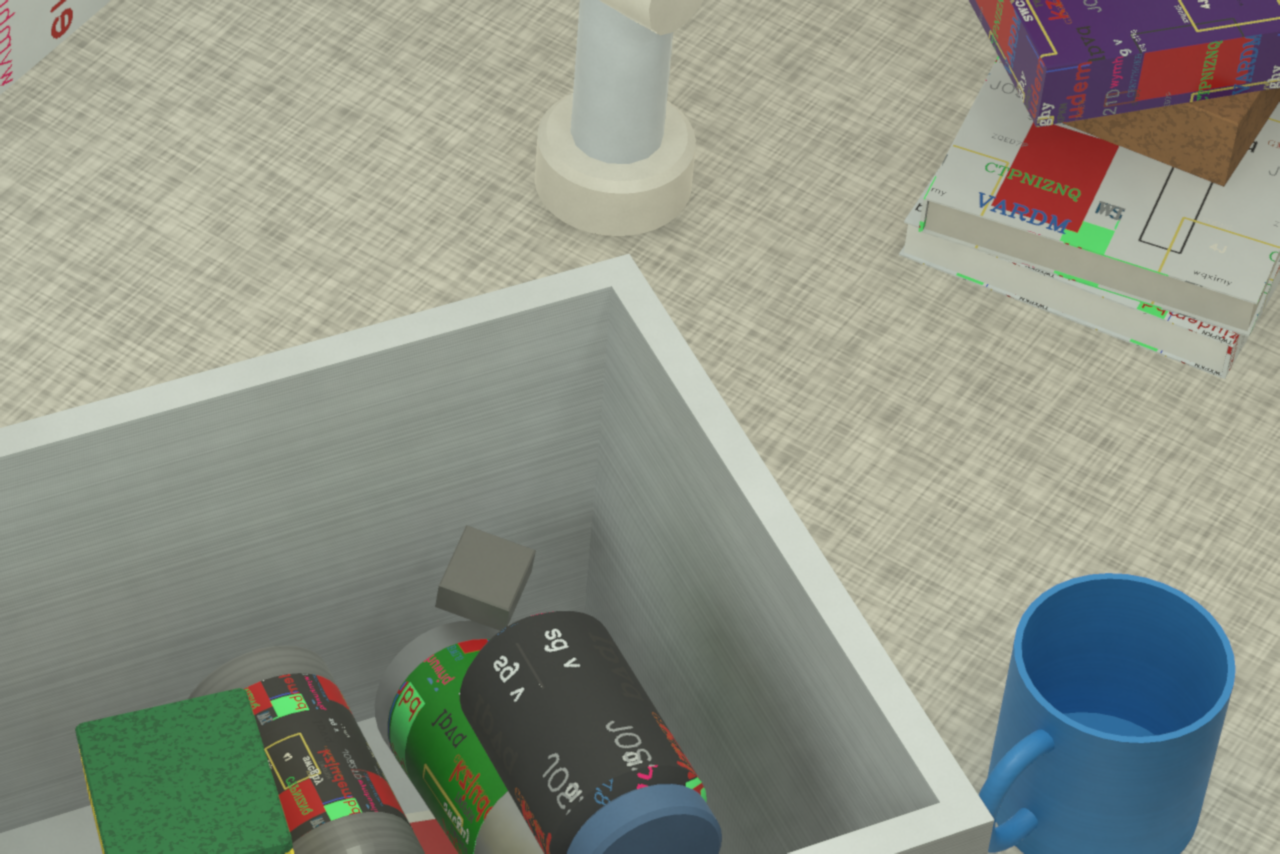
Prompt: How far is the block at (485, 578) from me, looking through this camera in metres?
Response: 1.65

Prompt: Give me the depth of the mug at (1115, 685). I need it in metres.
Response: 1.77

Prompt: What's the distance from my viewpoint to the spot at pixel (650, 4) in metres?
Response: 1.86

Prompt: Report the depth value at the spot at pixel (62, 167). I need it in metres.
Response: 1.98

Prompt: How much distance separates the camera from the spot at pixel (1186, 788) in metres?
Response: 1.70

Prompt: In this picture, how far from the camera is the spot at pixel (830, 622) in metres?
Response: 1.52

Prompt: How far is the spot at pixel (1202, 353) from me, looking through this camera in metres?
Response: 1.93

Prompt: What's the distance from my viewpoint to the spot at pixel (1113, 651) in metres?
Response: 1.75

